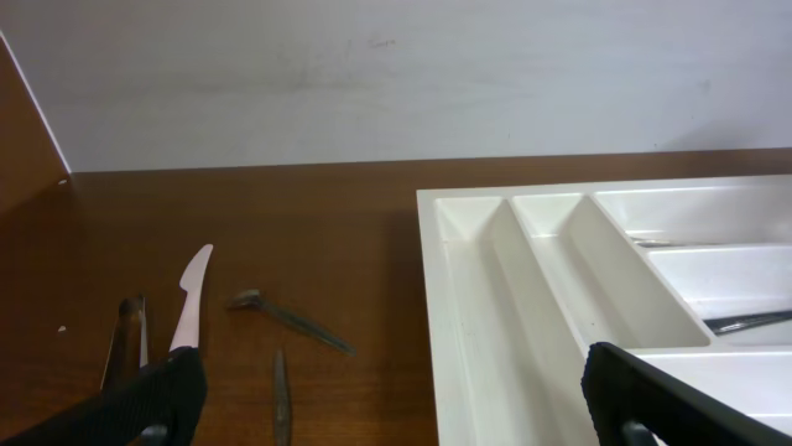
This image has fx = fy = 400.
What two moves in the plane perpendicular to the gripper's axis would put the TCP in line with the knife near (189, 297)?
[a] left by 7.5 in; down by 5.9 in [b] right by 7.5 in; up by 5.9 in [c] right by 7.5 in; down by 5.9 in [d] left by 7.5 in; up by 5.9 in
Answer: [a]
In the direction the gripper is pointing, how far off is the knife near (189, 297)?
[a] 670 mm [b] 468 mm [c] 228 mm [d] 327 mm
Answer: [c]
